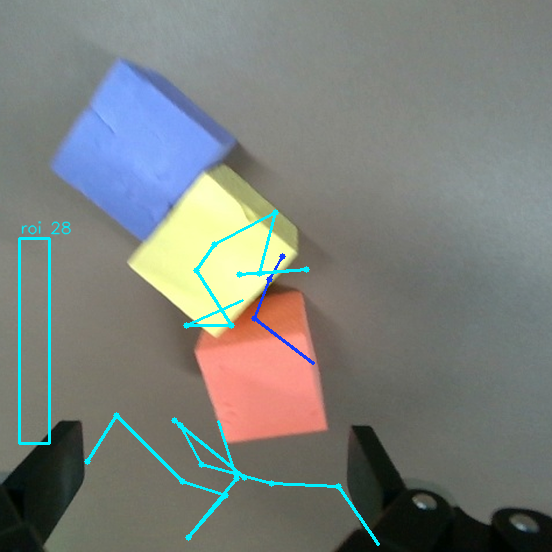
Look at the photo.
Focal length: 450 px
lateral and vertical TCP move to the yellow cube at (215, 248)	0.4 cm left, 7.1 cm up
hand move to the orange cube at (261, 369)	1.9 cm right, 0.6 cm up, 7.9 cm forward
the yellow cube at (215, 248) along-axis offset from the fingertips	6.4 cm
